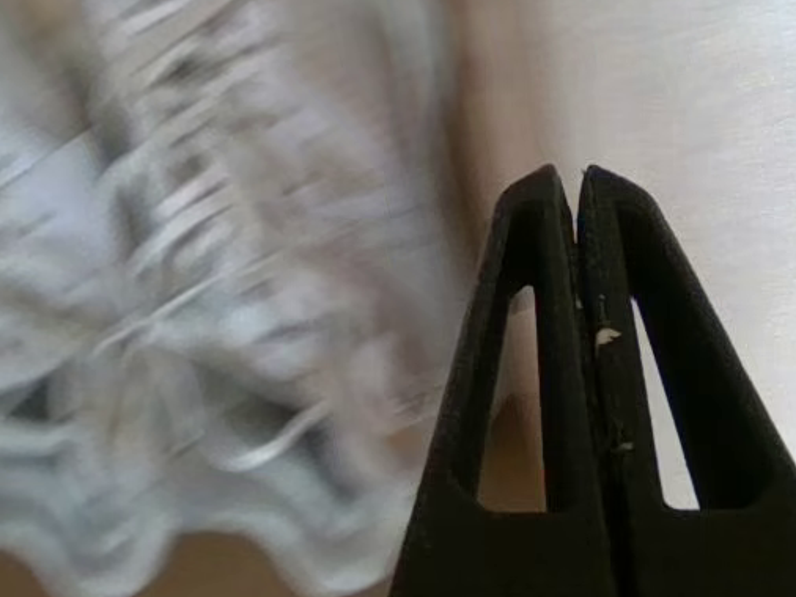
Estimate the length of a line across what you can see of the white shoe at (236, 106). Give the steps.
Real size ≈ 10.1 cm
Edges: (122, 146), (442, 34)
Size in the image = sqrt((442 - 122)^2 + (146 - 34)^2) = 339 px
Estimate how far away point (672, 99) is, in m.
0.36
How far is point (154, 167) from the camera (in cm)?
28.8
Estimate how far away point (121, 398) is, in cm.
30.2
